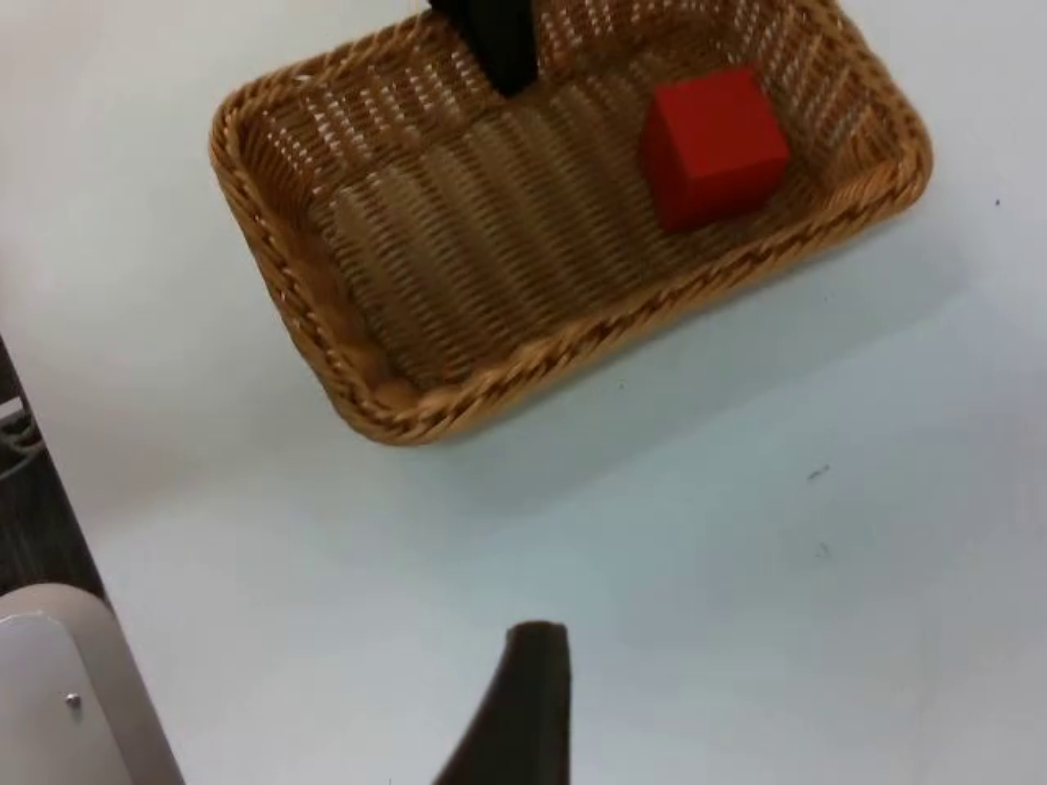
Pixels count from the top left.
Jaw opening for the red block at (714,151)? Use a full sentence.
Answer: For the red block at (714,151), the width is 6.8 cm.
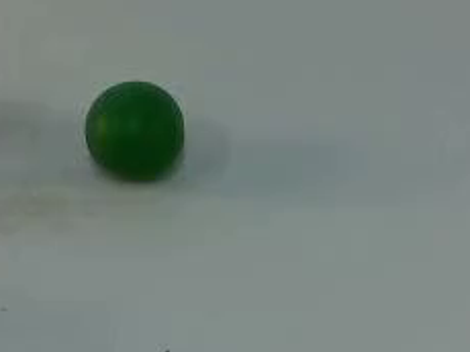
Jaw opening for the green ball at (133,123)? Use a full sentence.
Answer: For the green ball at (133,123), the width is 4.2 cm.
